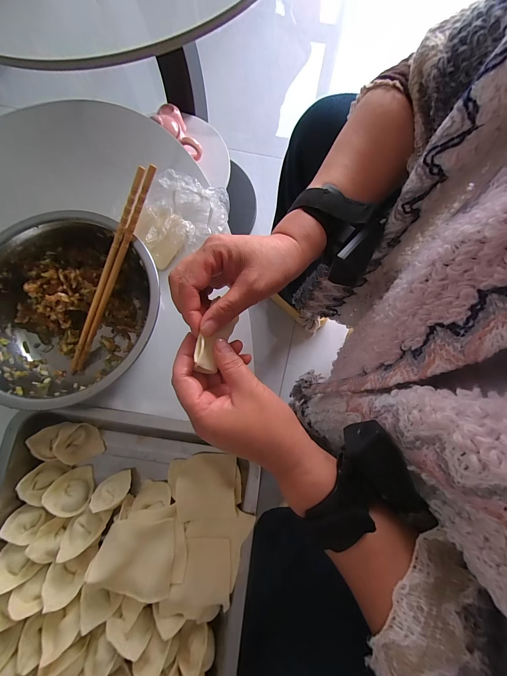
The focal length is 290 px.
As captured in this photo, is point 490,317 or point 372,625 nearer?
point 490,317

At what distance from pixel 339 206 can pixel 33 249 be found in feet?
1.101

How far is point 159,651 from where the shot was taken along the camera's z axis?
0.820 feet

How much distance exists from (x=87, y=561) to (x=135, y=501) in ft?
0.219

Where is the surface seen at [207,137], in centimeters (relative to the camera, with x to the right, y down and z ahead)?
(-10.0, -43.6, 62.1)

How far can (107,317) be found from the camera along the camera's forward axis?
343 mm

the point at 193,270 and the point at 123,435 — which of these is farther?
the point at 123,435

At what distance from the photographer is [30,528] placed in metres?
0.280

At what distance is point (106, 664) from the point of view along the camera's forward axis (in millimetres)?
249

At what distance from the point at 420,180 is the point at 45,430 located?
426mm

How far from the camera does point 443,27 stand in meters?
0.228

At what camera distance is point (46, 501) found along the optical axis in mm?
272

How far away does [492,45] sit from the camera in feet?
0.636

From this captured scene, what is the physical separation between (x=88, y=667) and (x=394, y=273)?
51.1 cm

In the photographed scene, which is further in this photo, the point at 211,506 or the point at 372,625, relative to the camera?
the point at 211,506

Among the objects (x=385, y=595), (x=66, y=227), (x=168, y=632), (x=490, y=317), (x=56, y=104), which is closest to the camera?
(x=490, y=317)

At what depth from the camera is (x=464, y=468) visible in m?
0.153

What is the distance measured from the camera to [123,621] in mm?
261

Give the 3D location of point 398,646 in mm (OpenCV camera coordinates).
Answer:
(93, 198, 183)

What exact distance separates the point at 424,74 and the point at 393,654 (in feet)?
1.401

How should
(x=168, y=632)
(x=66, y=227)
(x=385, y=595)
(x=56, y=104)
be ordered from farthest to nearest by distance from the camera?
(x=56, y=104)
(x=66, y=227)
(x=168, y=632)
(x=385, y=595)

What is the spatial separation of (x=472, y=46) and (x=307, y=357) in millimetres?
592

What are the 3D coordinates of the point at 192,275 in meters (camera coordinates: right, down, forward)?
(-0.046, -0.047, 0.216)
